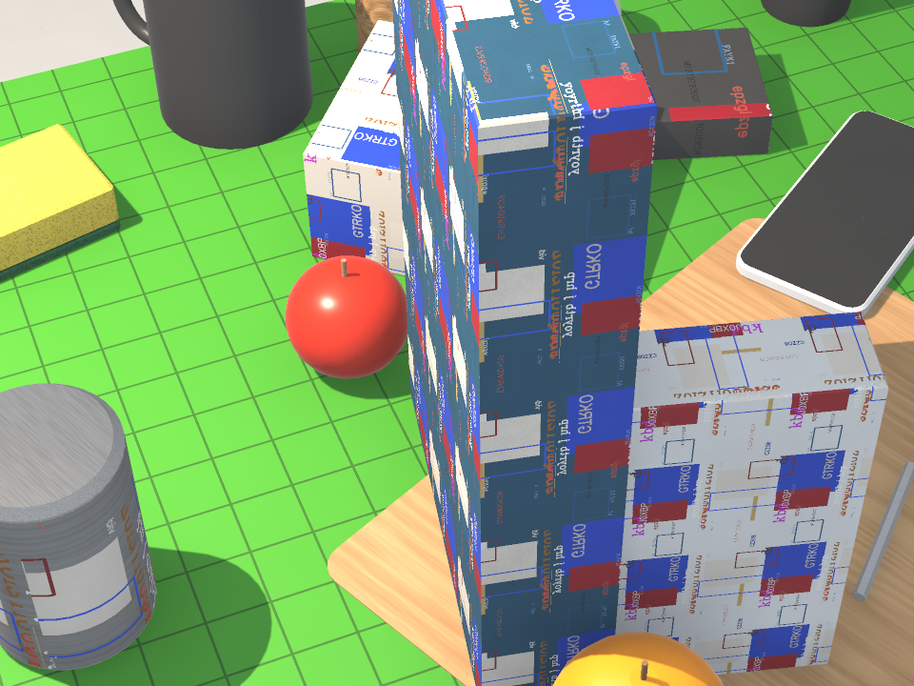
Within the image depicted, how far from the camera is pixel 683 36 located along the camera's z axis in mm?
1083

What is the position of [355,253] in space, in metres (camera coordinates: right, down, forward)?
(-0.053, -0.046, 0.989)

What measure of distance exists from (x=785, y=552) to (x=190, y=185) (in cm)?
43.2

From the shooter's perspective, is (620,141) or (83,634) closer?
(620,141)

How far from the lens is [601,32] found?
1.980ft

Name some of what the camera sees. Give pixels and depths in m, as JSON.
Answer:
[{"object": "phone", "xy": [841, 220], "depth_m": 1.002}, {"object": "box", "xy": [748, 485], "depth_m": 0.724}]

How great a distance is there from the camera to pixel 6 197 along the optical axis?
3.248ft

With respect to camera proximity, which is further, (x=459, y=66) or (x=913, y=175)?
(x=913, y=175)

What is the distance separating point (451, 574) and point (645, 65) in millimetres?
353

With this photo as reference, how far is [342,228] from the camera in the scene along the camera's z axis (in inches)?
38.54

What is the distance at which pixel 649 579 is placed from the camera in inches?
29.94

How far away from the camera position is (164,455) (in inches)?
35.72

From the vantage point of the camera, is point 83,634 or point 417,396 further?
point 417,396

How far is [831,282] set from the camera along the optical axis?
97.0cm

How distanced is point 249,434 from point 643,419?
282 millimetres

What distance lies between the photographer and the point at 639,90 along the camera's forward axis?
1.914 ft

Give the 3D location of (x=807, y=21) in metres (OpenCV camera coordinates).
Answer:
(0.209, -0.191, 1.130)

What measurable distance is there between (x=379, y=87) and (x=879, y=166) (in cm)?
27.6
